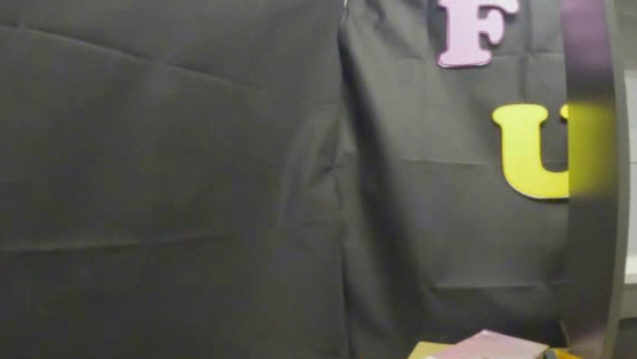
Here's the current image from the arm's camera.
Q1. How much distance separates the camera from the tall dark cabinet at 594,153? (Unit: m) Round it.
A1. ~0.43 m

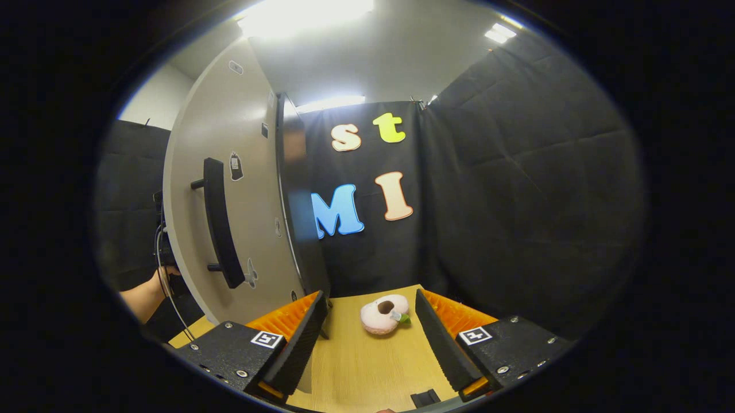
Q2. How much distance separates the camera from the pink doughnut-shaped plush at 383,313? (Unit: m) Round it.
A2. ~0.48 m

